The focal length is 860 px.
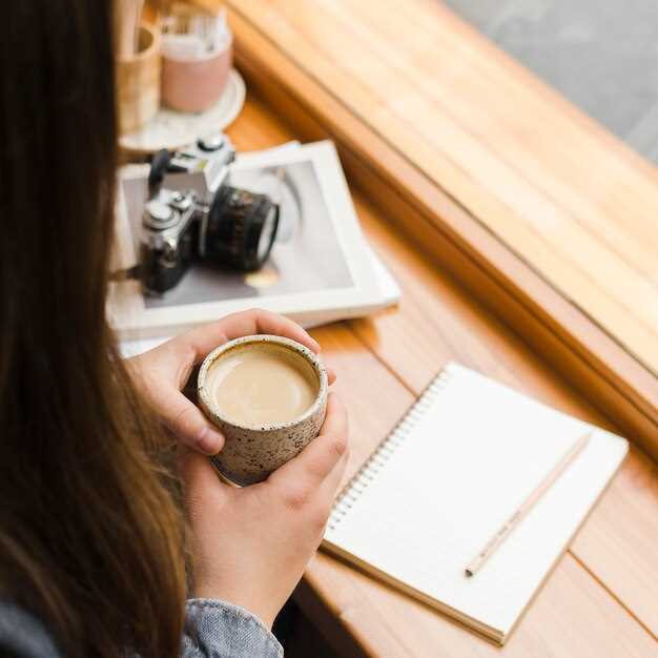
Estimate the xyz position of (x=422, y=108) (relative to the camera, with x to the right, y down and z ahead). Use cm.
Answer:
(11, -26, 103)

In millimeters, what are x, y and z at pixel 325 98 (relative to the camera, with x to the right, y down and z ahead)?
(-4, -271, 1012)

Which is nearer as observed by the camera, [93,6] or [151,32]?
[93,6]

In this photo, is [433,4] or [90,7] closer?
[90,7]

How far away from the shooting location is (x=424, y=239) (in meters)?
0.92

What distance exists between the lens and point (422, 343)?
84 centimetres

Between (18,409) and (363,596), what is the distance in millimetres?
331

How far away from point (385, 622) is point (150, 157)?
1.96ft

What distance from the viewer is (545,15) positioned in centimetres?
102

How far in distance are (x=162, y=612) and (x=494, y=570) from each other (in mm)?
275

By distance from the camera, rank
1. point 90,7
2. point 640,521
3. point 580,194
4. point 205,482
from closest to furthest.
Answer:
point 90,7, point 205,482, point 640,521, point 580,194

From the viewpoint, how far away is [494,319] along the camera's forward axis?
0.88m

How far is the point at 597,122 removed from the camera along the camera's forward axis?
38.9 inches

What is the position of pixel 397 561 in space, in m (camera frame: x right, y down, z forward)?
(0.05, 0.18, 0.67)

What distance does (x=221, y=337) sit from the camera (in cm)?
69

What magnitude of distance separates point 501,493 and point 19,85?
0.51 metres

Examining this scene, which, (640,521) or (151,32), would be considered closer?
(640,521)

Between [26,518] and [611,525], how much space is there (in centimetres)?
48

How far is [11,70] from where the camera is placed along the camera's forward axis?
0.35 meters

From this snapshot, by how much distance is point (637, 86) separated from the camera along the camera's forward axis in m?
0.96

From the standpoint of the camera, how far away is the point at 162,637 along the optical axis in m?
0.53

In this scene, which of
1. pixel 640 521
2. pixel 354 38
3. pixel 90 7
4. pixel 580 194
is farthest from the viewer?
pixel 354 38

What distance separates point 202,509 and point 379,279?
34cm
